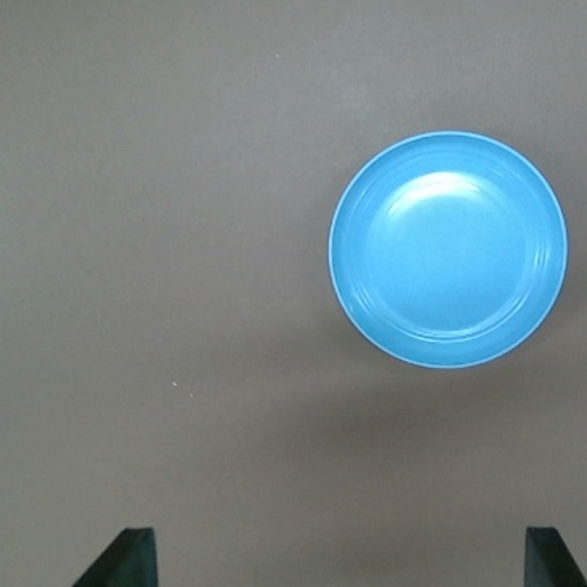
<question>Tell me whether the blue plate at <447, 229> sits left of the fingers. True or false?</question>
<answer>False</answer>
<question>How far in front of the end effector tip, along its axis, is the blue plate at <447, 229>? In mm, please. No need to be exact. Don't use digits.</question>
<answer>Three hundred seventy-nine millimetres</answer>
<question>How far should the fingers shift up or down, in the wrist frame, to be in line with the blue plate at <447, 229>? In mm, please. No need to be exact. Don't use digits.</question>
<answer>Ninety-four millimetres up</answer>
